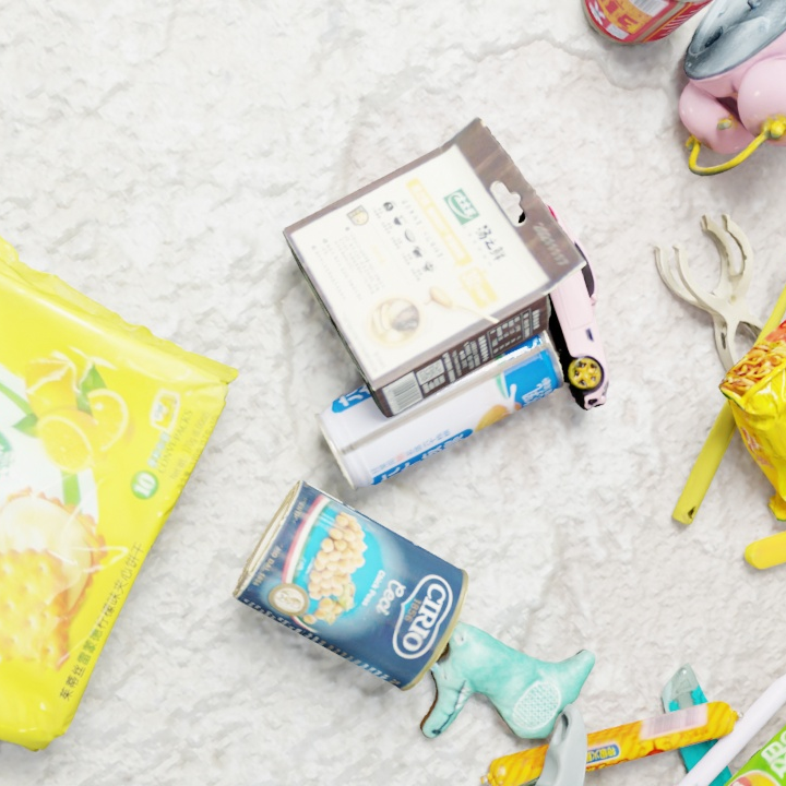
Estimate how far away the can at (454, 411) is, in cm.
56.7
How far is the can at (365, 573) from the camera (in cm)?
55.6
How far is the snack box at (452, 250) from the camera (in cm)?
53.8
